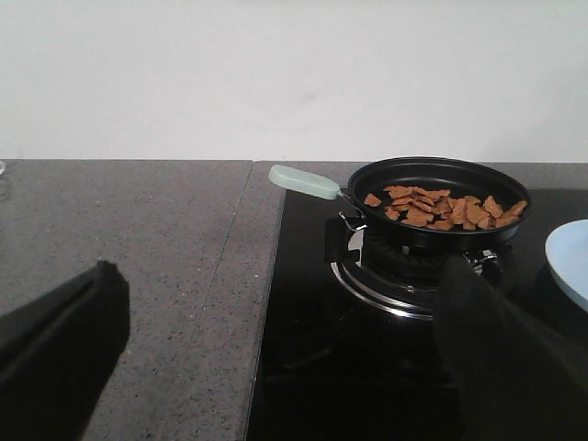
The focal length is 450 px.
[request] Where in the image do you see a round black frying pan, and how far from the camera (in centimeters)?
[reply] (432, 187), 48.8 centimetres
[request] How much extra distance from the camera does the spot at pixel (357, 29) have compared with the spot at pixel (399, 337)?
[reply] ~23.6 centimetres
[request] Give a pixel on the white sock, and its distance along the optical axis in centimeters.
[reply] I can't answer that: there isn't a white sock in the photo.
